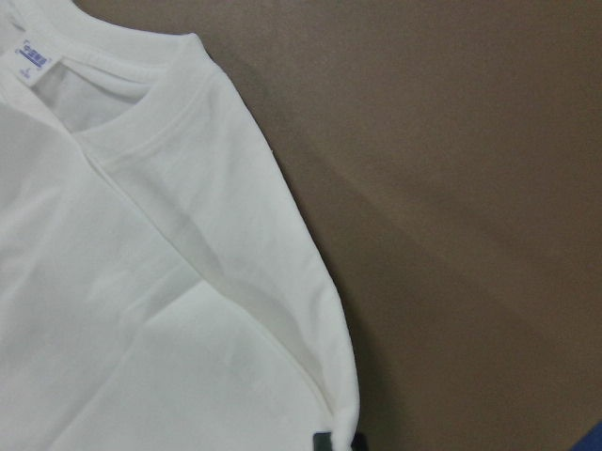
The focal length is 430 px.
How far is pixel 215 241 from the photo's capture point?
208mm

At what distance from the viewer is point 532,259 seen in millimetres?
176

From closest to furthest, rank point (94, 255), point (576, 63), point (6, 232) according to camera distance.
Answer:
point (576, 63) < point (94, 255) < point (6, 232)

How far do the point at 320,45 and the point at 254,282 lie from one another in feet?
0.381

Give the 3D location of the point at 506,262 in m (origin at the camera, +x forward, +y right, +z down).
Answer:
(0.178, 0.084, 0.016)

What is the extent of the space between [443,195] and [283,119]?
0.268 feet

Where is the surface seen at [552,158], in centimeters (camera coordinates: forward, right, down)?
(17.8, 10.2, -2.7)

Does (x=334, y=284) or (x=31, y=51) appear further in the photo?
(x=31, y=51)

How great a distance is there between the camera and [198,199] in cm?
21.2

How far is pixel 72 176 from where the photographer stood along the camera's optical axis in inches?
8.96

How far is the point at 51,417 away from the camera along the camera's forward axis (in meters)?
0.214

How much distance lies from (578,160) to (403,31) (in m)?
0.093

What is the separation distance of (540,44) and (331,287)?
13.5cm

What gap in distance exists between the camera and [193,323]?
7.83 inches

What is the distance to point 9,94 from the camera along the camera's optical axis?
246 millimetres

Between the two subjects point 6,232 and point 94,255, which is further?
point 6,232

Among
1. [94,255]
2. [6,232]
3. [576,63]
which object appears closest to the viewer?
[576,63]

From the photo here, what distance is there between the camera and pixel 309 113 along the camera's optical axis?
20.4 cm

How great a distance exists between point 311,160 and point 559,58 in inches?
4.41

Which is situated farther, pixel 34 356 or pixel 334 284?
pixel 34 356

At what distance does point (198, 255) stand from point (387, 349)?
9.7 centimetres

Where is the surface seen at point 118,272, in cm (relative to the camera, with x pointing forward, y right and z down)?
(20.9, -8.9, 2.4)

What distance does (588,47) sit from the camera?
178 millimetres
